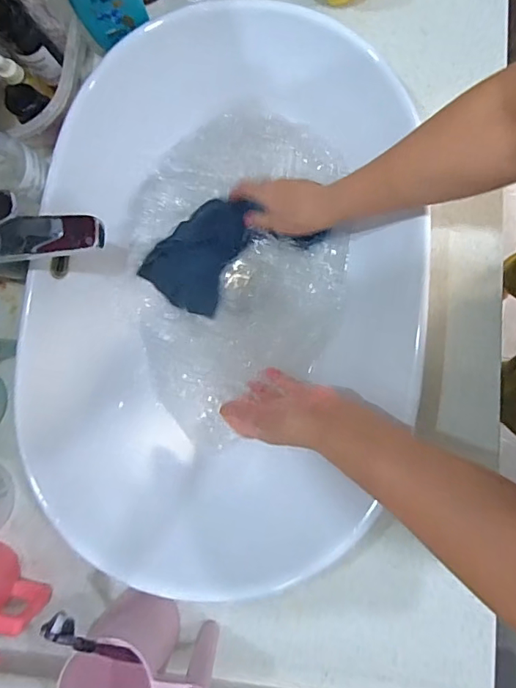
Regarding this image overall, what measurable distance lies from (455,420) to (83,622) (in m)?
0.416

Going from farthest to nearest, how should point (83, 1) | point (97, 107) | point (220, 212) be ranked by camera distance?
1. point (220, 212)
2. point (97, 107)
3. point (83, 1)

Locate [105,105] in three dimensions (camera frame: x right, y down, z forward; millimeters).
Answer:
(-165, -267, 505)

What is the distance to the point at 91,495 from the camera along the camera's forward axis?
512 mm

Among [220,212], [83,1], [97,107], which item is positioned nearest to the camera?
[83,1]

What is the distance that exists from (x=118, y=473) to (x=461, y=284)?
40.4 centimetres

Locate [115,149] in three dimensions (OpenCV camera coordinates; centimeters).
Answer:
(-16.0, -22.8, 53.3)

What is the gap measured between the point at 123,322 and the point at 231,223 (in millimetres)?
169

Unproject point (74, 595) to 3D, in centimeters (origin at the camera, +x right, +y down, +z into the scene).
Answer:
(-18.0, 23.4, 56.8)

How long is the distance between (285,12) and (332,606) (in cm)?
60.5

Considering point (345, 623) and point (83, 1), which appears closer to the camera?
point (83, 1)

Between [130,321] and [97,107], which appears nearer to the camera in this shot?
[97,107]

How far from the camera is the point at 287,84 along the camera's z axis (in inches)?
20.66

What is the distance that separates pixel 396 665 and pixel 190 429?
30.1 cm

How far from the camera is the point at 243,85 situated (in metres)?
0.529

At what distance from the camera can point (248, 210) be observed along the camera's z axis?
0.566 m

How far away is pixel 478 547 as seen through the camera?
0.354 m

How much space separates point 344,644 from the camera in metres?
0.539

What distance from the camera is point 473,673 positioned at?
1.755ft

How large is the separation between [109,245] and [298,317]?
0.230m

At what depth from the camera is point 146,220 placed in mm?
567

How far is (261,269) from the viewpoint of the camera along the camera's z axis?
0.582 metres
